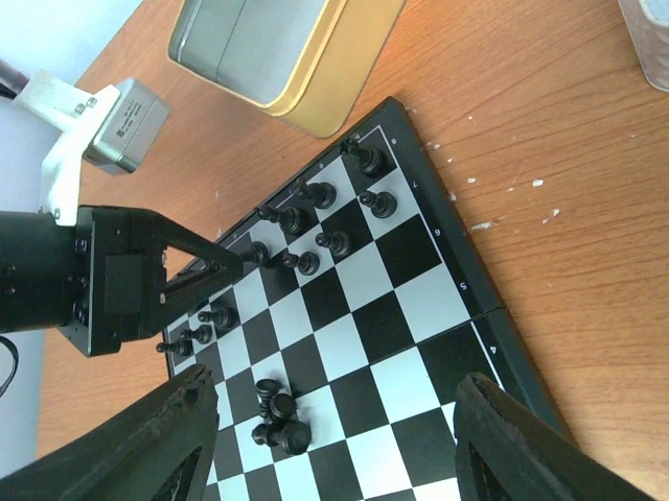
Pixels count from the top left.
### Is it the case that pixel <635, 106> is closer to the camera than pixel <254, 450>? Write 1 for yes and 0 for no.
1

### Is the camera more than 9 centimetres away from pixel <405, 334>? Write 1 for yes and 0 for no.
1

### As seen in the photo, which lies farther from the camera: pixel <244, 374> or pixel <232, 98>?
pixel <232, 98>

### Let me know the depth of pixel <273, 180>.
32.9 centimetres

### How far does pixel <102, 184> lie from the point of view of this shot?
54.0 centimetres

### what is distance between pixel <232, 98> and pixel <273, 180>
11.1 centimetres

